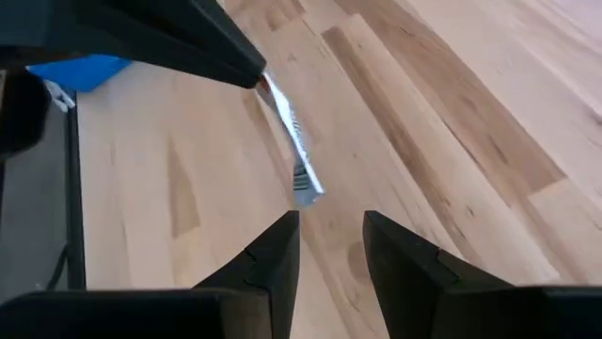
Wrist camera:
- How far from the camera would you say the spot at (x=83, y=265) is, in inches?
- 12.0 in
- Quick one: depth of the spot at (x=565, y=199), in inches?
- 7.9 in
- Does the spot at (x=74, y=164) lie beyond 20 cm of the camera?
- Yes
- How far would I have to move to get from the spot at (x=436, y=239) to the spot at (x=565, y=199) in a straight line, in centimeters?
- 8.7 cm
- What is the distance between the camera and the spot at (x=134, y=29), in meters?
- 0.089 m
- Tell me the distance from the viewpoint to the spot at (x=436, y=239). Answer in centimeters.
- 21.6 cm
